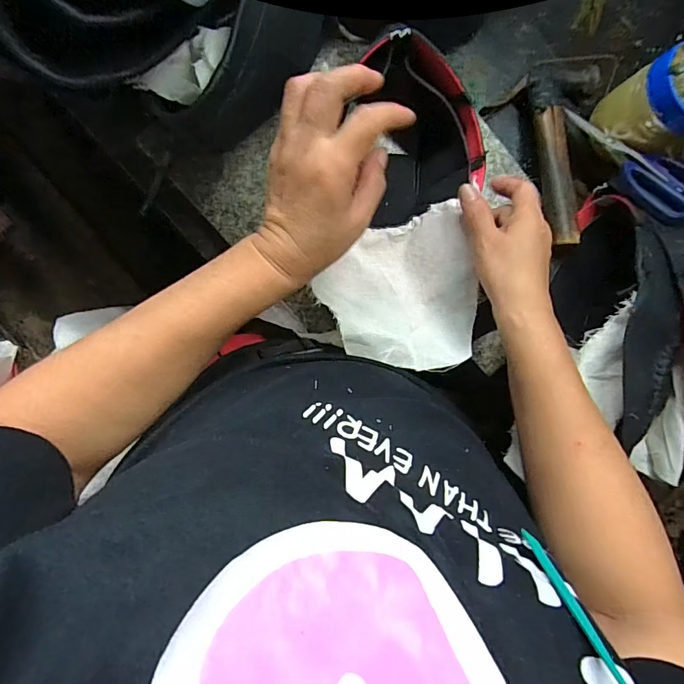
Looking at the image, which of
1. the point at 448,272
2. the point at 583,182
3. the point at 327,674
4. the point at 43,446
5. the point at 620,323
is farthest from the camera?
the point at 583,182

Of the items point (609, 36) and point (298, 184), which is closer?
point (298, 184)

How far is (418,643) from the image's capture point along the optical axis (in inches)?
6.35

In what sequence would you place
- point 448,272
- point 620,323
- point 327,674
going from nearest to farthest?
point 327,674 → point 620,323 → point 448,272

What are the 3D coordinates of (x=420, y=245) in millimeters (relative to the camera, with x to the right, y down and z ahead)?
(74, -91, 411)

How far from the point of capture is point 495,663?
158mm

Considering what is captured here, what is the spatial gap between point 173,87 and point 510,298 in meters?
0.297

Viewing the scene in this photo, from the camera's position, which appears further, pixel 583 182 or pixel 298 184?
pixel 583 182

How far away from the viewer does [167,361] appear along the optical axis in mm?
281

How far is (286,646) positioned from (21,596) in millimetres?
79

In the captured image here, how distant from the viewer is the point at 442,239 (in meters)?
0.395

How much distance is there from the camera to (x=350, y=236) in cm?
30.0

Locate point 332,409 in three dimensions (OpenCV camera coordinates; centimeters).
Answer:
(-0.6, 4.2, 27.0)

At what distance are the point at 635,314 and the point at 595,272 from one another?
0.120 metres

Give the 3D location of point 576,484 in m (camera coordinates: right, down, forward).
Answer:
(0.156, 0.095, 0.291)

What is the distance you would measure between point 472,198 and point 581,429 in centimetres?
19.7

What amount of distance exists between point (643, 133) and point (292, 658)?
50.1cm

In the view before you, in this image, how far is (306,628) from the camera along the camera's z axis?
0.488 feet

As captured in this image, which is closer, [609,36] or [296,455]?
[296,455]

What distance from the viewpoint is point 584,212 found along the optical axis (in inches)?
17.15

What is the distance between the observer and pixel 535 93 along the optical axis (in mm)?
439

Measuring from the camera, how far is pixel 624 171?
0.403 meters

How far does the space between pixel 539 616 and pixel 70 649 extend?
0.563 feet
